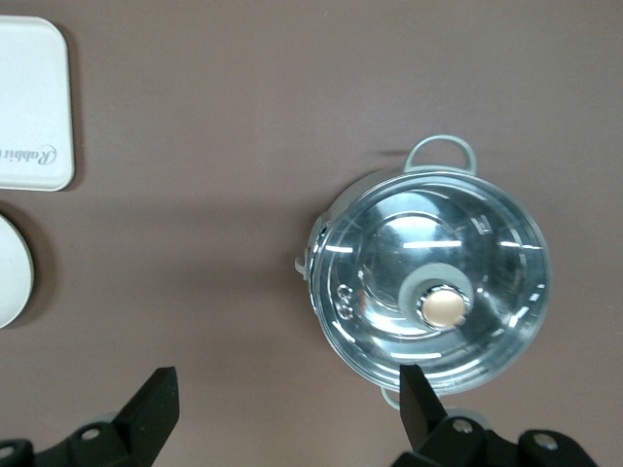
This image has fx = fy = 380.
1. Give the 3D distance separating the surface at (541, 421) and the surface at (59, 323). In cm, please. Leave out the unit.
72.9
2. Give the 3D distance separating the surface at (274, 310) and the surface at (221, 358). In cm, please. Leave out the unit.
11.2
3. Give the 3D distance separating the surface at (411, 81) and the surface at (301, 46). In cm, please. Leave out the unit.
14.6
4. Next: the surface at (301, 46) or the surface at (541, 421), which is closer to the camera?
surface at (301, 46)
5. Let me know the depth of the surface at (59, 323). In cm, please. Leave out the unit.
55.9
